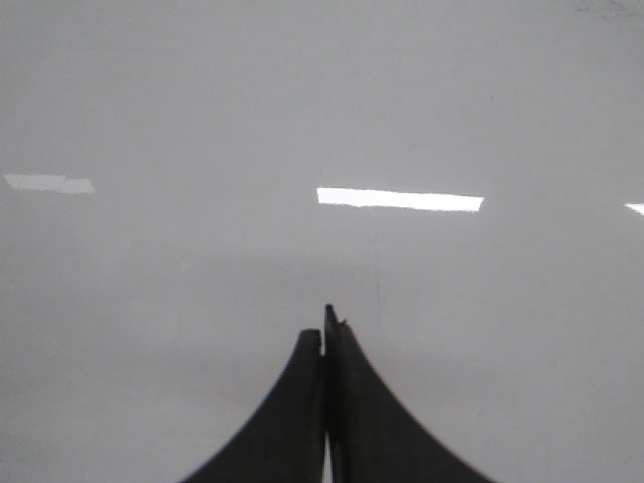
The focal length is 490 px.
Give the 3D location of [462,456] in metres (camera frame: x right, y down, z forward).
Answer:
(0.087, 0.137, 0.303)

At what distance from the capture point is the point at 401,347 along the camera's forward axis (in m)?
0.307

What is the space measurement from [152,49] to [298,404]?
11.85 inches

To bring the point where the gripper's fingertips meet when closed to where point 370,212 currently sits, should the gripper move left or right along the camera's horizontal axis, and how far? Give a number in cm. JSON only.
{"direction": "right", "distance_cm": 3.0}

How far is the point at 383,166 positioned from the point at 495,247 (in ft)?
0.276

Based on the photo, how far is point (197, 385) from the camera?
32.8cm

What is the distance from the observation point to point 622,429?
29.9 cm

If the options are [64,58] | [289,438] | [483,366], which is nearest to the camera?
[289,438]

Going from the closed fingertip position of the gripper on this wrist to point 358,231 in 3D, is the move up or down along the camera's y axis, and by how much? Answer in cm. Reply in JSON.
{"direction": "up", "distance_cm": 3.1}

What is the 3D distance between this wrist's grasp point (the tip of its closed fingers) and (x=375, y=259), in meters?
0.195

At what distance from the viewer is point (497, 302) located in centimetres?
30.4

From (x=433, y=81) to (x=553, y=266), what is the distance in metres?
0.135

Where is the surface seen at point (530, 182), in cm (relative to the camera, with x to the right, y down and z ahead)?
(12.9, -2.9, 30.3)

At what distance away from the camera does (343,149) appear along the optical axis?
31.1cm

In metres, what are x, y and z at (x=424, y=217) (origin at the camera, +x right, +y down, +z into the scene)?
(0.065, -0.007, 0.307)

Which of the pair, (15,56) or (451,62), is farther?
(15,56)

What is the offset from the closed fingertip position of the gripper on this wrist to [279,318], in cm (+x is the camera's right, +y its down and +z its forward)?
(-2.8, 2.4, 19.7)

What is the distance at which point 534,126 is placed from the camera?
304 mm

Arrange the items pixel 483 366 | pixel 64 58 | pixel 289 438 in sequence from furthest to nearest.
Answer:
1. pixel 64 58
2. pixel 483 366
3. pixel 289 438

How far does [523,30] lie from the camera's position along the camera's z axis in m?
0.306

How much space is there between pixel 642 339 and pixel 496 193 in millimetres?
122

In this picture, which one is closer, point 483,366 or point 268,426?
point 268,426

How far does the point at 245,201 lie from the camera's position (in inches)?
12.45

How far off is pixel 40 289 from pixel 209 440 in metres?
0.154

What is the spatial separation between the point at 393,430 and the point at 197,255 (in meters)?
0.265

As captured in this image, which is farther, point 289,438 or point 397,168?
point 397,168

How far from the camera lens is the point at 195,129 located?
320mm
